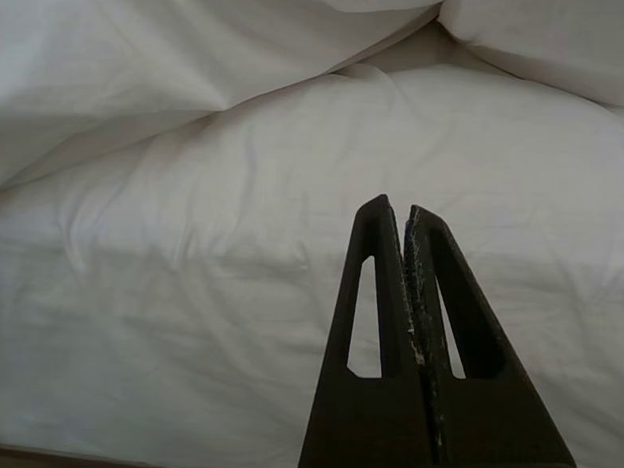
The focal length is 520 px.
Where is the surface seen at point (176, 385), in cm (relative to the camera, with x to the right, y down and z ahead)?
(-8.5, 9.6, 33.4)

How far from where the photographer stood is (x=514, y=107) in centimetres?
28.5

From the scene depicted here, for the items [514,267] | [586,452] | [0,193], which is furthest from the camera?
[0,193]

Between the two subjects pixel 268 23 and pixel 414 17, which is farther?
pixel 414 17

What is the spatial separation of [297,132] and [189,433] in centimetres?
21.7

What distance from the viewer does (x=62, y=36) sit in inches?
9.71

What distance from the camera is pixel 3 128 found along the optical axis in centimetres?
25.3

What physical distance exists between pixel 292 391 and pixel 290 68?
18.9 cm

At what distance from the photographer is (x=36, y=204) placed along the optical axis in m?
0.305

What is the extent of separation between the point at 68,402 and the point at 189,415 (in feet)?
0.319

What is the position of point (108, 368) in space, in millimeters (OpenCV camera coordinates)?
(-131, 87, 345)

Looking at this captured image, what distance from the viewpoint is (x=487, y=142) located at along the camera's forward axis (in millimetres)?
271

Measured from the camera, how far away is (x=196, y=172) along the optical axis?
11.59 inches

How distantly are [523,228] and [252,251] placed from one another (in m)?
0.139

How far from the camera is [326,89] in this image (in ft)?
1.029

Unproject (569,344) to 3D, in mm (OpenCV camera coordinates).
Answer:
(132, 57, 249)

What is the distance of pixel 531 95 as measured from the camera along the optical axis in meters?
0.290

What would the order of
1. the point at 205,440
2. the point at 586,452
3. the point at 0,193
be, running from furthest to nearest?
the point at 205,440
the point at 0,193
the point at 586,452

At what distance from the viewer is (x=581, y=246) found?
0.240m

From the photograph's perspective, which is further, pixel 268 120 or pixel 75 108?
pixel 268 120

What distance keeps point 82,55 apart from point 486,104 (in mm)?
210

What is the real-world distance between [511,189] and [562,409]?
0.123 metres
